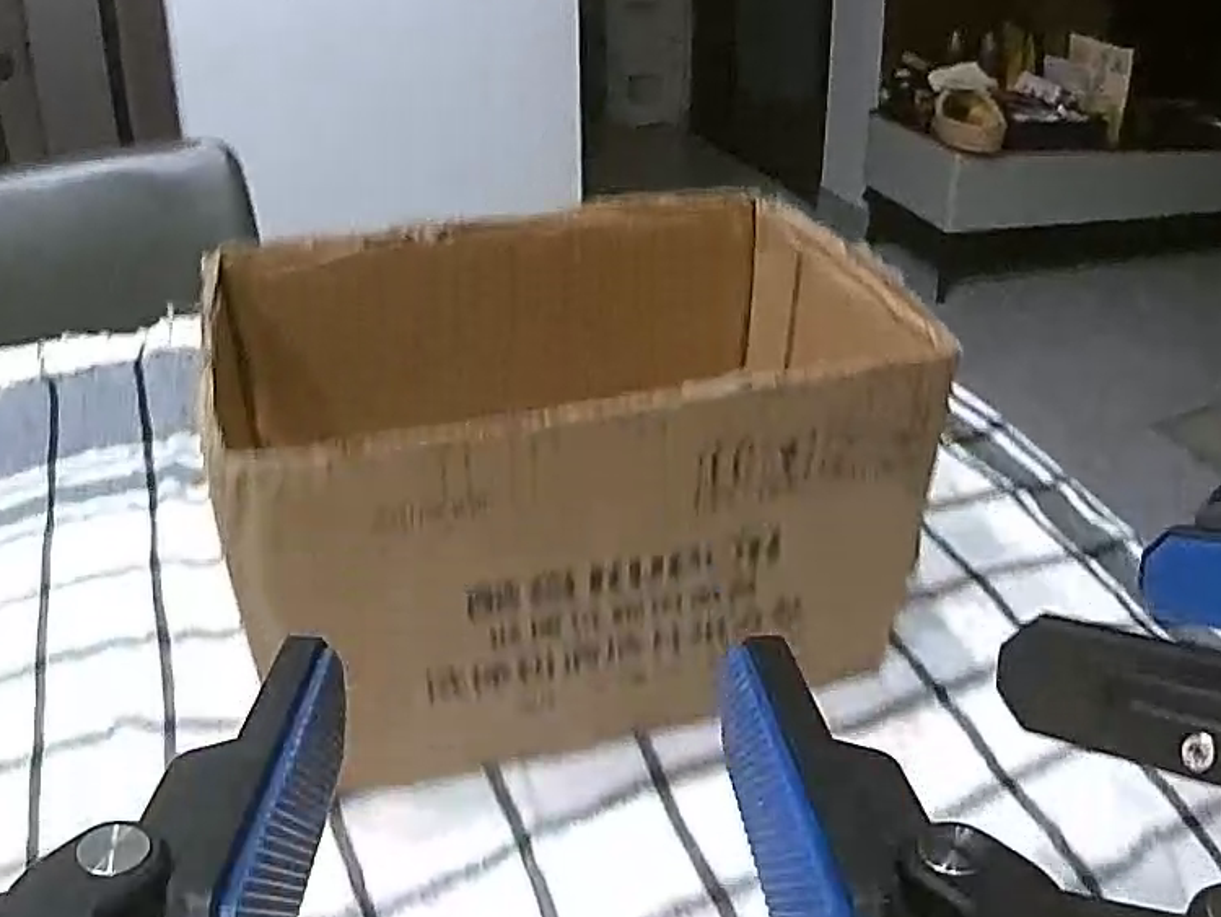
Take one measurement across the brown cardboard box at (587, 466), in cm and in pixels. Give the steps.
Physical span ≈ 20.2 cm
Opposite edges: (557, 216), (620, 733)
Apparent span = √((620 − 557)² + (733 − 216)²) = 521 px
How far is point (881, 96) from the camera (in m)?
2.465
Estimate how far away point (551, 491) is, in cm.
28.0
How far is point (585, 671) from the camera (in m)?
0.327
